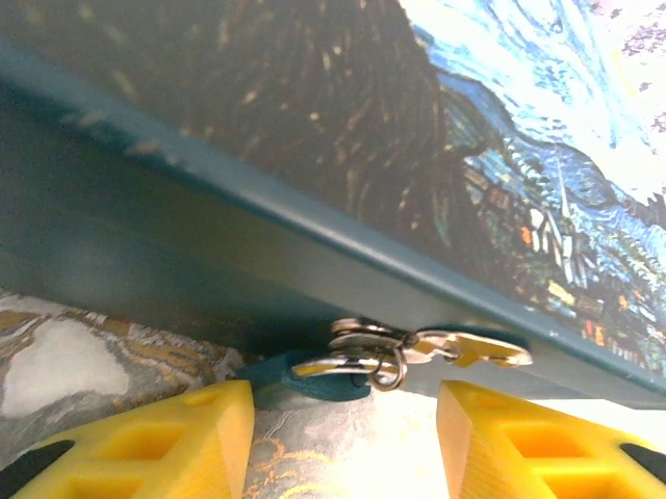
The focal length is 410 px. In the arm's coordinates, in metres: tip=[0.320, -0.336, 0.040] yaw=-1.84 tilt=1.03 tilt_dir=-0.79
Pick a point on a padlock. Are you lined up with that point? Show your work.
Padlock: pixel (364, 353)
Spot straight below the gripper: (343, 403)
Gap right in the image ≈ -0.011 m (measured parallel to the ground, though from here the point appears right of the landing spot)
Gap up in the image ≈ 0.007 m
Image right, in the arm's axes = (cos(yaw), sin(yaw)) = (cos(-1.84), sin(-1.84)) = (-0.266, -0.964)
Image up, in the arm's axes = (-sin(yaw), cos(yaw)) = (0.964, -0.266)
Move = gap right × image right + gap up × image up = -0.011 × (-0.266, -0.964) + 0.007 × (0.964, -0.266) = (0.010, 0.009) m
New position = tip + move = (0.320, -0.336) + (0.010, 0.009) = (0.330, -0.327) m
Distance to move = √(0.010² + 0.009²) = 0.013 m
Lined up (within 0.02 m)? 0.013 < 0.02, so yes
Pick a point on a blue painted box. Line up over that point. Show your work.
Blue painted box: pixel (312, 125)
Spot straight below the gripper: (343, 403)
Gap right in the image ≈ -0.042 m
Gap up in the image ≈ 0.026 m
Image right, in the arm's axes = (cos(yaw), sin(yaw)) = (cos(-1.84), sin(-1.84)) = (-0.266, -0.964)
Image up, in the arm's axes = (-sin(yaw), cos(yaw)) = (0.964, -0.266)
Move = gap right × image right + gap up × image up = -0.042 × (-0.266, -0.964) + 0.026 × (0.964, -0.266) = (0.036, 0.034) m
New position = tip + move = (0.320, -0.336) + (0.036, 0.034) = (0.356, -0.302) m
Distance to move = √(0.036² + 0.034²) = 0.050 m
Lined up before the move (within 0.02 m)? 0.050 ≥ 0.02, so no
